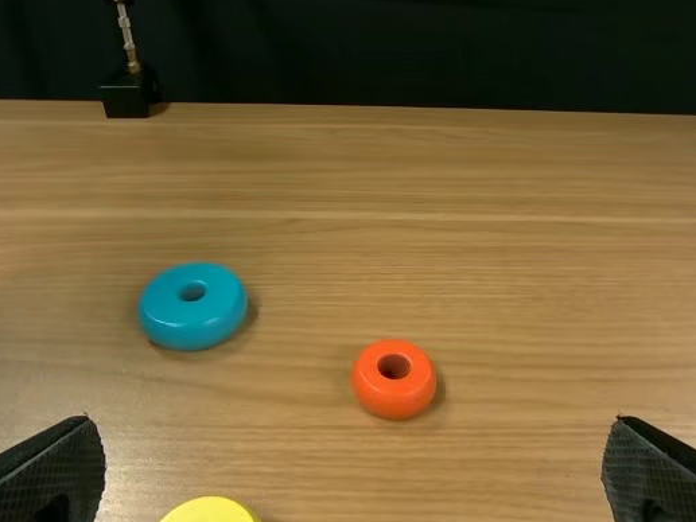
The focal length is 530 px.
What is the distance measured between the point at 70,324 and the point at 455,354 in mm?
231

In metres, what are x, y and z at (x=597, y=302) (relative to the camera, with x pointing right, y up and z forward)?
(0.164, -0.027, 0.342)

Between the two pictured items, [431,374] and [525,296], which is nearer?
[431,374]

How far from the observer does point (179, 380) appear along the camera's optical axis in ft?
0.931

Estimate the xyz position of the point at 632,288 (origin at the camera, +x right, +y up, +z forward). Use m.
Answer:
(0.194, -0.019, 0.353)

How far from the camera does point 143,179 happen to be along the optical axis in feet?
1.499

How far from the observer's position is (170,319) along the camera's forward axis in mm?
292

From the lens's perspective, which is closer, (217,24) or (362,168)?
(362,168)

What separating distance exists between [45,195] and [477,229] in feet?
1.160

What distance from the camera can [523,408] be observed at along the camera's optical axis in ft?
0.898

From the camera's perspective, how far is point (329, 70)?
687 millimetres

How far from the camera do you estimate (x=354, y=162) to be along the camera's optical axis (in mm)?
489

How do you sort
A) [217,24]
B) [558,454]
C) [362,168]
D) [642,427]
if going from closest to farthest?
[642,427], [558,454], [362,168], [217,24]

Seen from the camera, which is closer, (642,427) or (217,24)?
(642,427)

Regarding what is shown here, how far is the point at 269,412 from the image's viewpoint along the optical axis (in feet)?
0.881

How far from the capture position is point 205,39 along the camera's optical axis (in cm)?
67.4

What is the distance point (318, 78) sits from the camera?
69.4 cm

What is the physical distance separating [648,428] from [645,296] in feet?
0.997

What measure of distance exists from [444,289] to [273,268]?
11.7 cm

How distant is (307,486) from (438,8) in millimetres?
587

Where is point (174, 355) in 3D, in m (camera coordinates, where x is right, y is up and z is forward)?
(-0.099, -0.054, 0.298)

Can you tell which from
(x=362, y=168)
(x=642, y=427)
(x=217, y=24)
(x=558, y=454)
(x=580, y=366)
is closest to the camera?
(x=642, y=427)

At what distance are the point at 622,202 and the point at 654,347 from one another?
0.176m
